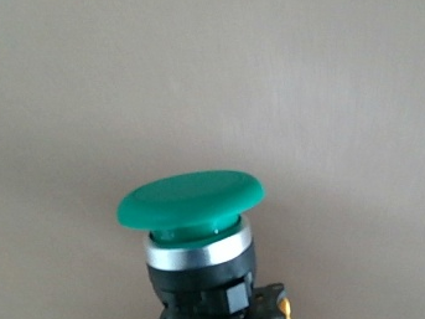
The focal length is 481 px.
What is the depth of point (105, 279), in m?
0.255
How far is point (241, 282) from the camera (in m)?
0.129
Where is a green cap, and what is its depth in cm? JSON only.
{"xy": [190, 201], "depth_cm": 12.7}
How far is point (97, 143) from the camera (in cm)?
24.8
